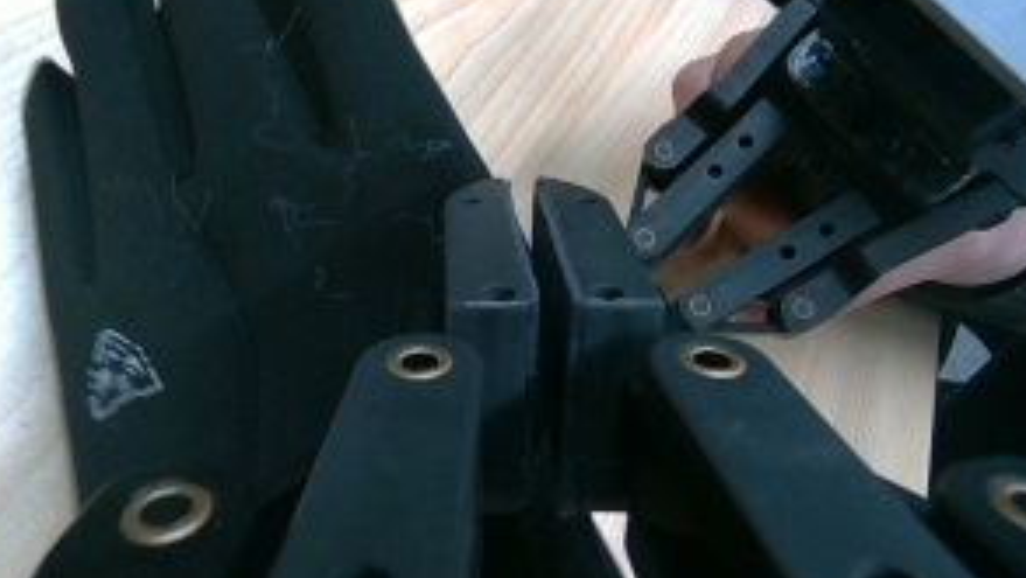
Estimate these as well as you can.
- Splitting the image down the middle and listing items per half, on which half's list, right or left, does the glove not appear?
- right
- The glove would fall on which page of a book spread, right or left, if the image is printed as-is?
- left
